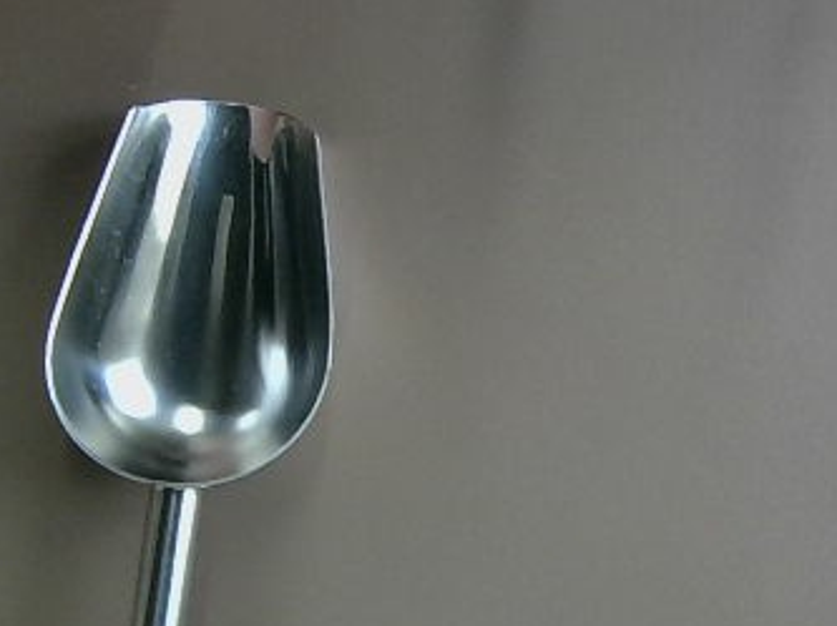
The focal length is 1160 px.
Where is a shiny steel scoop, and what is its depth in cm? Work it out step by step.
Position in the image: (194, 297)
Endpoints: (46, 383), (275, 459)
Apparent size = sqrt((275 - 46)**2 + (459 - 383)**2) = 241 px
Actual size ~ 8.3 cm
Distance = focal length * actual size / apparent size = 1160 * 8.3 / 241 = 40.0 cm
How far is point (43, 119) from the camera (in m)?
0.44
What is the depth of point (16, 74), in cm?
43.8
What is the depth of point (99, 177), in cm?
44.1
